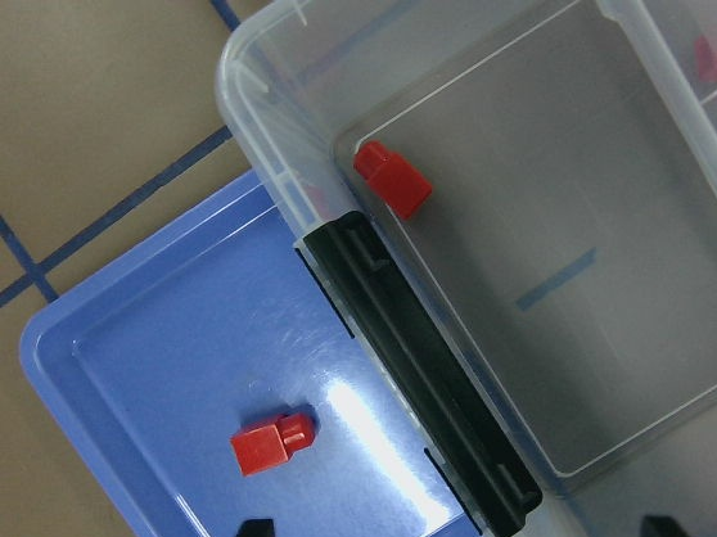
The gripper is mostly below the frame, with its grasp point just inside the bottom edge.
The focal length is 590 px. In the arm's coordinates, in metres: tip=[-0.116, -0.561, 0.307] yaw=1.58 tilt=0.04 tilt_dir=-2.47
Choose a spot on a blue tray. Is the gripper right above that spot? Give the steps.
Blue tray: pixel (207, 330)
Where the gripper would land: (446, 406)
Error right in the image ≈ -0.182 m
Error up in the image ≈ 0.021 m
Image right, in the arm's axes = (cos(yaw), sin(yaw)) = (cos(1.58), sin(1.58)) = (-0.009, 1.000)
Image up, in the arm's axes = (-sin(yaw), cos(yaw)) = (-1.000, -0.009)
Move = error right * image right + error up * image up = -0.182 * (-0.009, 1.000) + 0.021 * (-1.000, -0.009) = (-0.019, -0.182) m
New position = tip + move = (-0.116, -0.561) + (-0.019, -0.182) = (-0.135, -0.743) m
Distance to move = sqrt((-0.019)^2 + (-0.182)^2) = 0.183 m
Lined up (within 0.02 m)? 0.183 >= 0.02, so no
